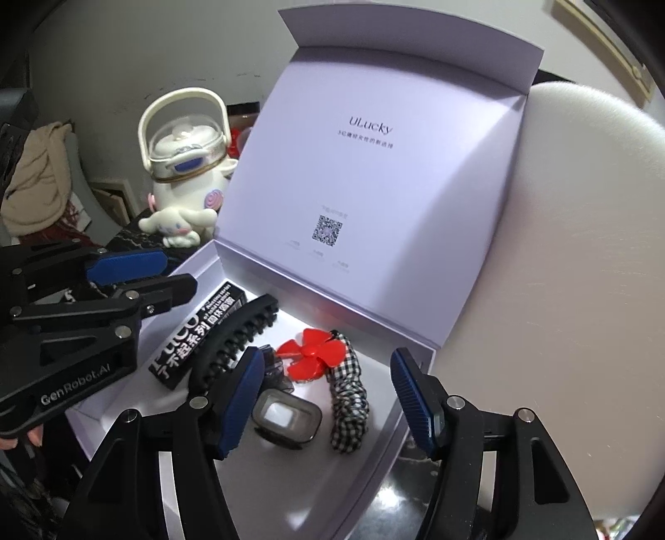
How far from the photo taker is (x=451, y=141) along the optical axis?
0.15 meters

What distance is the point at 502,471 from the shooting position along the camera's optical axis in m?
0.05

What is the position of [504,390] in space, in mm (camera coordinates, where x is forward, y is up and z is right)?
(112, -61, 101)

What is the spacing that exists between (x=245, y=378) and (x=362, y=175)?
0.15 metres

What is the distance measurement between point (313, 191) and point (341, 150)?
0.04 meters

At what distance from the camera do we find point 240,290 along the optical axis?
23.5 cm

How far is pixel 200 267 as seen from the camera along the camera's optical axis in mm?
227

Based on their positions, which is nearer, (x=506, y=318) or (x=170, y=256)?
(x=506, y=318)

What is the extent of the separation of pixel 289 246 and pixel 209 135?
133 mm

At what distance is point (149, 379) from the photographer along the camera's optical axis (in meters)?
0.18

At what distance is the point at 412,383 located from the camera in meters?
0.09

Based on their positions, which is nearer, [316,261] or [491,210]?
[491,210]

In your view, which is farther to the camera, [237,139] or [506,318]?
[237,139]

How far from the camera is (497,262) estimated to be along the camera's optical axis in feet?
0.44

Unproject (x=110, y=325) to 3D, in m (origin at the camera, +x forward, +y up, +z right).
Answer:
(0.073, -0.016, -0.085)

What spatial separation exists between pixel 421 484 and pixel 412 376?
0.15 metres

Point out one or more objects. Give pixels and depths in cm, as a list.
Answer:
- small square black case (286,418): 14.4 cm
- open lavender box (386,277): 17.5 cm
- box lid (373,174): 16.9 cm
- red propeller (311,352): 18.8 cm
- white cartoon kettle-shaped bottle (187,178): 19.3 cm
- black-and-white checked scrunchie (349,398): 16.5 cm

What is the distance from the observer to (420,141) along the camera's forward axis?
0.506 feet
